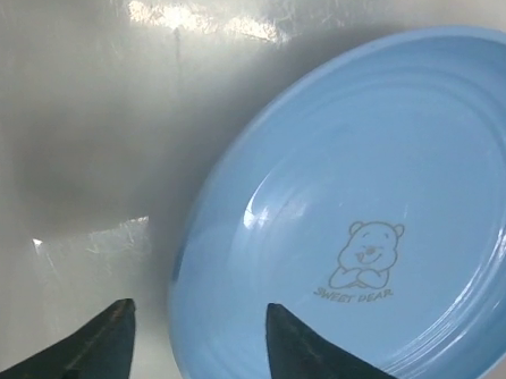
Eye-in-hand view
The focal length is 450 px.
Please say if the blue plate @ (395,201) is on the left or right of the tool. Hmm, right.
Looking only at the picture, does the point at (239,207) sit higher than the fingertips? Yes.
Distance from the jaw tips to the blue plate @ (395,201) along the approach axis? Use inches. 2.6 in in the pointing direction.
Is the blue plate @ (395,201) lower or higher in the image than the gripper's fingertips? The blue plate @ (395,201) is higher in the image.
